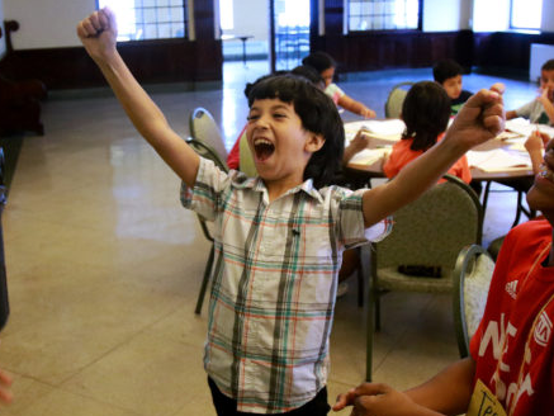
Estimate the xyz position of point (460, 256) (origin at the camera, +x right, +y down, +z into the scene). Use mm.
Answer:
(439, 116, 1634)

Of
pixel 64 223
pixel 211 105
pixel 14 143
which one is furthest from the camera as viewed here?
pixel 211 105

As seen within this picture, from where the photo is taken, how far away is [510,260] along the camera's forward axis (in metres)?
1.19

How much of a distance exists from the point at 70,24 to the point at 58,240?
323 inches

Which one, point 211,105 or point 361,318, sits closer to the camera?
point 361,318

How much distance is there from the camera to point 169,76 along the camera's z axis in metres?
12.1

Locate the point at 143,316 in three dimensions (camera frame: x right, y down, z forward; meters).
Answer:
(-0.67, 0.54, 3.36)

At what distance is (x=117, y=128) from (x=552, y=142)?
8.09 m

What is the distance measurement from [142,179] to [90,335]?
119 inches

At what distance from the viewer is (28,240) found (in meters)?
4.45

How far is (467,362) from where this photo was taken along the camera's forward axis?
51.1 inches

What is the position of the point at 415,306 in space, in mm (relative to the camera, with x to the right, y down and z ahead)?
(706, 501, 3498)

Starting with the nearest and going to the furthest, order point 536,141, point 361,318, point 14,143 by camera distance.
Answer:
point 536,141, point 361,318, point 14,143

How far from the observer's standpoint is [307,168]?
1657 millimetres

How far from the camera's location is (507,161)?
3.44 m

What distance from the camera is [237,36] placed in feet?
60.0

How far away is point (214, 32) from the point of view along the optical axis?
477 inches

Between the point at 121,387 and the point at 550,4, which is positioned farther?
the point at 550,4

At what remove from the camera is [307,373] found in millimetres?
1511

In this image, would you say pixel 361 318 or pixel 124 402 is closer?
pixel 124 402

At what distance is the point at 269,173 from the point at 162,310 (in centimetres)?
205

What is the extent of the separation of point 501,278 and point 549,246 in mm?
111

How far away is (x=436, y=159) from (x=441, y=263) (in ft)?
4.97
